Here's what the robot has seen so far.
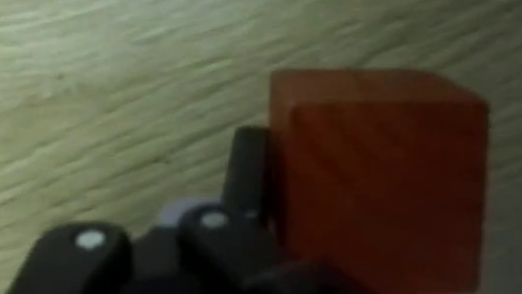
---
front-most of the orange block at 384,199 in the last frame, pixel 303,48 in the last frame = The orange block at 384,199 in the last frame.
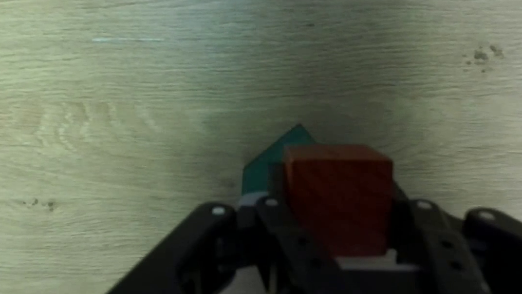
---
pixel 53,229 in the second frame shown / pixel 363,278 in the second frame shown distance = 23 cm.
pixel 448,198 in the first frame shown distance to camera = 14 cm.
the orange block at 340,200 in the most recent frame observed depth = 14 cm.
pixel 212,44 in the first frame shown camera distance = 17 cm.
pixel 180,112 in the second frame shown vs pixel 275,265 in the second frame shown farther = Pixel 180,112 in the second frame shown.
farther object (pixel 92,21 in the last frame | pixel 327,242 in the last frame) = Pixel 92,21 in the last frame.
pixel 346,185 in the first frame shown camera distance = 14 cm.
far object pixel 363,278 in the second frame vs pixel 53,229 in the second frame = Pixel 53,229 in the second frame.
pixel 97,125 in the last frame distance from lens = 23 cm.
